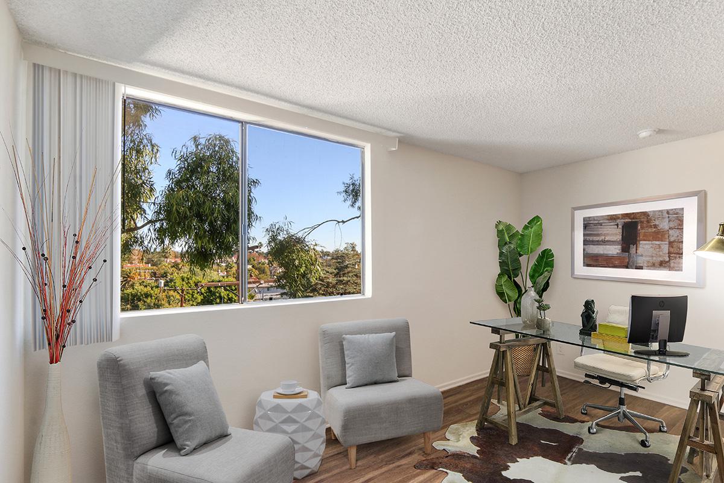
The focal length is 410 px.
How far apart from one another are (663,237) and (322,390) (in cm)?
364

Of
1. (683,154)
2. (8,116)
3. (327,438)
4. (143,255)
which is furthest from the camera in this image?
(683,154)

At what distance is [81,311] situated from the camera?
2.33 meters

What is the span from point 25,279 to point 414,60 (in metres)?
2.45

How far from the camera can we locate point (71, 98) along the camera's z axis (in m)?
2.35

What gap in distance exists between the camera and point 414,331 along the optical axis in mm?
4215

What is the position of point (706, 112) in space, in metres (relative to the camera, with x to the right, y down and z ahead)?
(2.71, -1.01, 3.26)

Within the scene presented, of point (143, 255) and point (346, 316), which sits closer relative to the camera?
point (143, 255)

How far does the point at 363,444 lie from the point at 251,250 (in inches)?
65.5

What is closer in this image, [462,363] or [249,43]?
[249,43]

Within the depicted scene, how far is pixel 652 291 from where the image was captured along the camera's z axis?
4.23 metres

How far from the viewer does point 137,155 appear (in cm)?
278

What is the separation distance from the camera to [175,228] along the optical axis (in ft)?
9.52

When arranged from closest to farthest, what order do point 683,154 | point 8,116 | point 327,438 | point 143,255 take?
point 8,116, point 143,255, point 327,438, point 683,154

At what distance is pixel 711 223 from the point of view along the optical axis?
150 inches

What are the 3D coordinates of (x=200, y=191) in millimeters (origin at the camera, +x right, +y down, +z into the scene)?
(-1174, -361, 3000)

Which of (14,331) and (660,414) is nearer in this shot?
(14,331)

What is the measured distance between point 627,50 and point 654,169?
2.51 metres

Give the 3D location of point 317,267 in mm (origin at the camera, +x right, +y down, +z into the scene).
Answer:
(-397, 227, 3656)

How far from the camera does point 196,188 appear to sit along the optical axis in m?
2.99

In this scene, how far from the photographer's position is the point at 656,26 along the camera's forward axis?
6.66ft

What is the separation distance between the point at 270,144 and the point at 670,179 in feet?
12.7

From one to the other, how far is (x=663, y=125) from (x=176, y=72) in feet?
12.8
